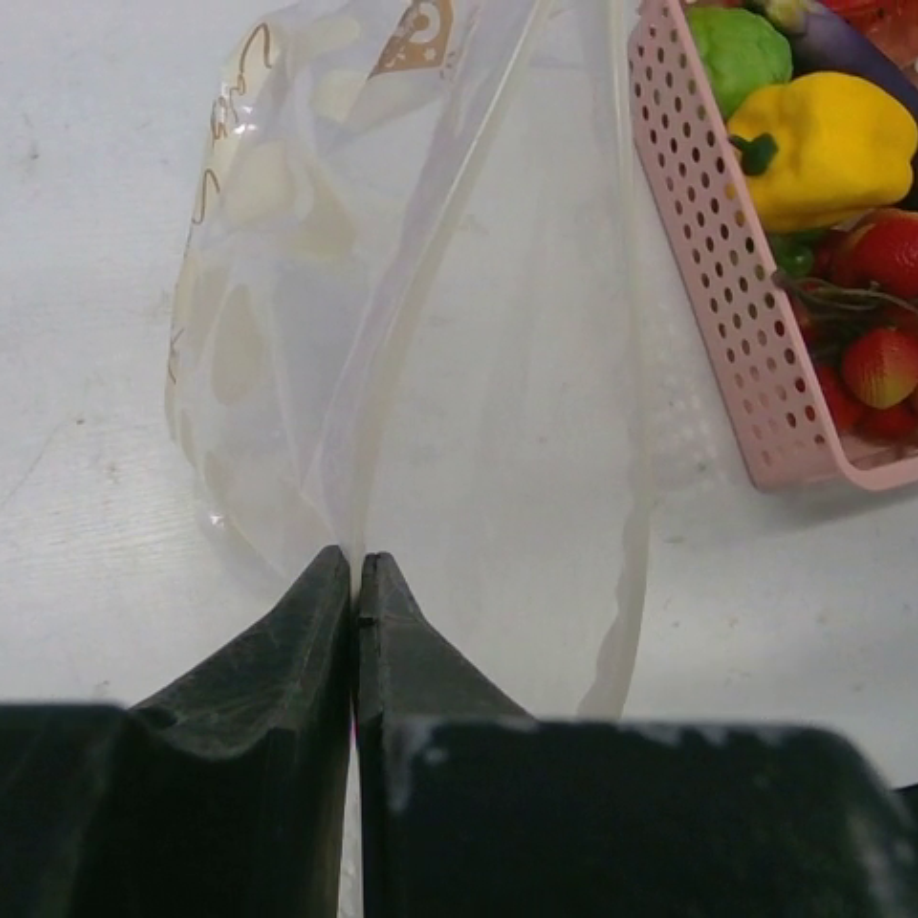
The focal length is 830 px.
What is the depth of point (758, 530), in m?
0.462
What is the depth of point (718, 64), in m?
0.426
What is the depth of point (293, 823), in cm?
6.1
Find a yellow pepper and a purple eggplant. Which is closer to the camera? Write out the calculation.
Yellow pepper: pixel (825, 132), depth ≈ 38.3 cm
Purple eggplant: pixel (830, 46), depth ≈ 43.9 cm
Depths: 38.3 < 43.9
Answer: yellow pepper
